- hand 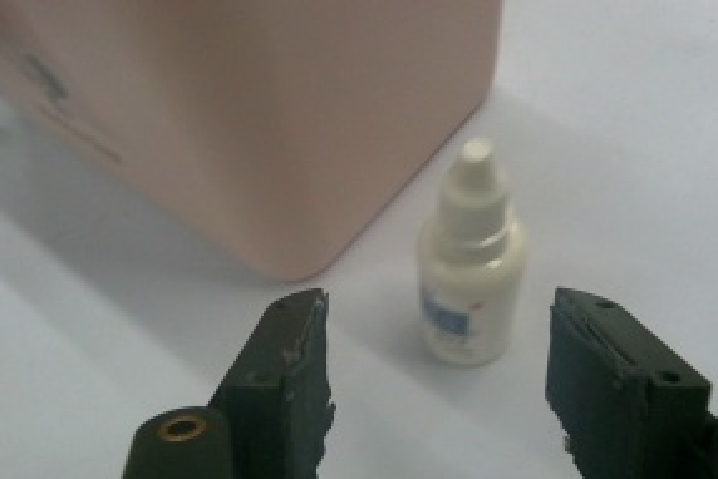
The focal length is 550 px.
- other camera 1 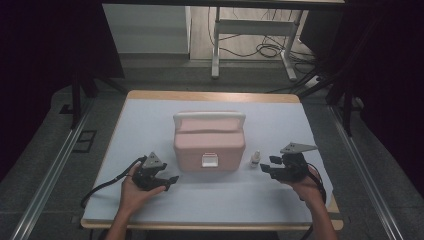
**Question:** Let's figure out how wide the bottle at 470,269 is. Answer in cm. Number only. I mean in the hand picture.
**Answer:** 2.9

